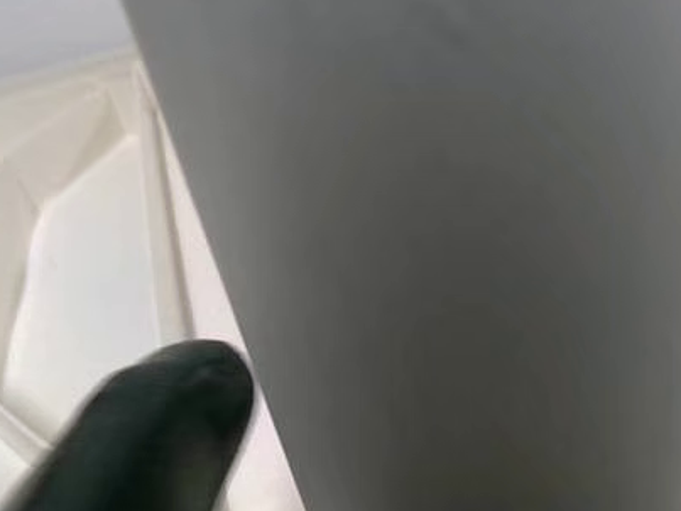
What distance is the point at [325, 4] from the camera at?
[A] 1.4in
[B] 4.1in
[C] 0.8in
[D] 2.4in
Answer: [D] 2.4in
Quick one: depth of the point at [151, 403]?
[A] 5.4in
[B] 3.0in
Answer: [B] 3.0in
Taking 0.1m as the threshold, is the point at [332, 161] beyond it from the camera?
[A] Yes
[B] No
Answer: [B] No
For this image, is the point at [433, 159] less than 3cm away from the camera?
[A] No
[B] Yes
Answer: [A] No
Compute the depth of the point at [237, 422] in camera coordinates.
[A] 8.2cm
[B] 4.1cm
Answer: [A] 8.2cm
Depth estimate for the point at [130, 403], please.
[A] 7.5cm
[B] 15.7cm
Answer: [A] 7.5cm
